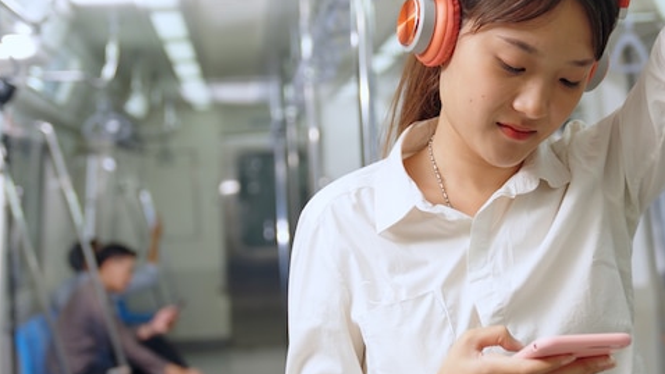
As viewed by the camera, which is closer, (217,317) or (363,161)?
(363,161)

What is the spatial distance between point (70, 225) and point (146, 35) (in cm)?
168

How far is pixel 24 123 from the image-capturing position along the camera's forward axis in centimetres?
539

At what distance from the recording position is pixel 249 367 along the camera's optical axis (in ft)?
24.1

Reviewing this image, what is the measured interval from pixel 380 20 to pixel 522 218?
211cm

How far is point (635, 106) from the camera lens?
1009 mm

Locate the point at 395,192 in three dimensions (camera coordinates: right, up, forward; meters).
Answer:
(0.07, -0.01, 1.04)

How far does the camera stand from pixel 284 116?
770cm

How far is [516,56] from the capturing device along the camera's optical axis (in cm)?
92

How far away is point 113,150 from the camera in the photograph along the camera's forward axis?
7.38m

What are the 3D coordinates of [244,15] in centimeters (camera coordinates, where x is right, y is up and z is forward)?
(-63, 122, 627)

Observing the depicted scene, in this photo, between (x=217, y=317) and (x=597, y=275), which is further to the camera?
(x=217, y=317)

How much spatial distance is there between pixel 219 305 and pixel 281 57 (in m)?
2.34

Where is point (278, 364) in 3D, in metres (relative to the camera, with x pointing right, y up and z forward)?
(-0.45, -1.49, 7.43)

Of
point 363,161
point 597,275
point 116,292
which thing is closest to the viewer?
point 597,275

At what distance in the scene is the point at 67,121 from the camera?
269 inches

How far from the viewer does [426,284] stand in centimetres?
101

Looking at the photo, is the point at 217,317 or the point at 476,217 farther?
the point at 217,317

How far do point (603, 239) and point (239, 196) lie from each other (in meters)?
7.18

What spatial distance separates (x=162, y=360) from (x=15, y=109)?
1.76 meters

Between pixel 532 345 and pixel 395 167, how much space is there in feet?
1.12

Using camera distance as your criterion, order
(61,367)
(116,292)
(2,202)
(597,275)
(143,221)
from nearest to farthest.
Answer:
(597,275) < (2,202) < (61,367) < (116,292) < (143,221)

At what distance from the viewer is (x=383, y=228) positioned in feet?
3.36
